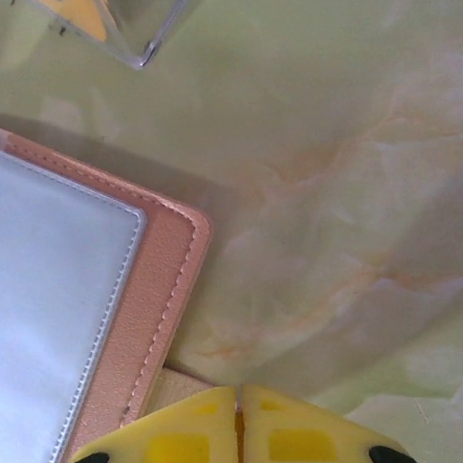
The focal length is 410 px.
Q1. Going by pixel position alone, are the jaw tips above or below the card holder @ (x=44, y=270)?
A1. Below

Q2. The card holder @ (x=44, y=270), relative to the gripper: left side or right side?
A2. Left

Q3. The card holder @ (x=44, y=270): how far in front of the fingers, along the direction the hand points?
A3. About 0.022m

